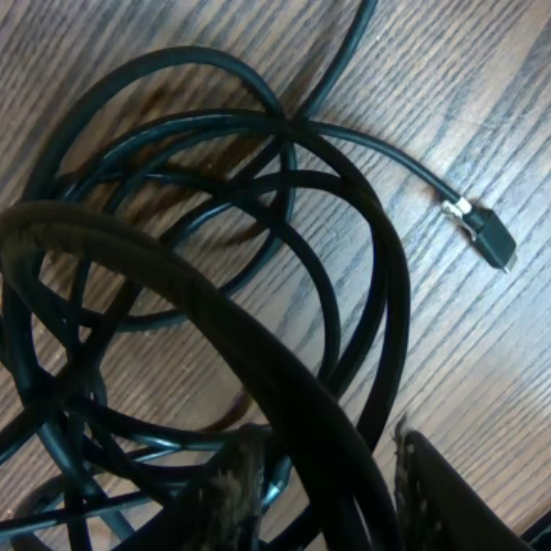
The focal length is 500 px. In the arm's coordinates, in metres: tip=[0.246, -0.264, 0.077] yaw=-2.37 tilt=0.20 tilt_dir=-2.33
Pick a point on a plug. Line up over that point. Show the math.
Plug: at (495, 244)
Spot straight below the gripper: (287, 266)
Gap right in the picture ≈ 0.076 m
Gap up in the picture ≈ 0.002 m
Picture right, in the arm's axes = (cos(yaw), sin(yaw)) = (cos(-2.37), sin(-2.37)) = (-0.717, -0.697)
Picture up, in the arm's axes = (-sin(yaw), cos(yaw)) = (0.697, -0.717)
Move = gap right · picture right + gap up · picture up = 0.076 · (-0.717, -0.697) + 0.002 · (0.697, -0.717) = (-0.053, -0.054) m
New position = tip + move = (0.246, -0.264) + (-0.053, -0.054) = (0.193, -0.318) m
Distance to move = √((-0.053)² + (-0.054)²) = 0.076 m
Lined up to begin with (within 0.02 m)? 0.076 ≥ 0.02, so no
